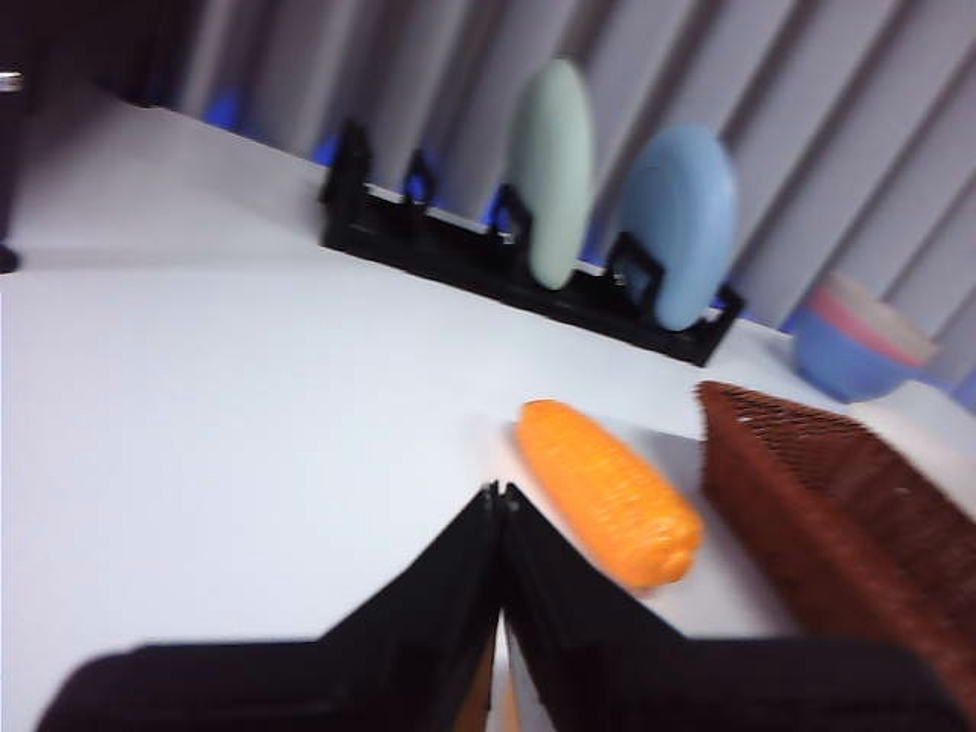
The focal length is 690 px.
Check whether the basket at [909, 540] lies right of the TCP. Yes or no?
Yes
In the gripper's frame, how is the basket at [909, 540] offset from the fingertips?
263 mm to the right, 189 mm down, 265 mm forward
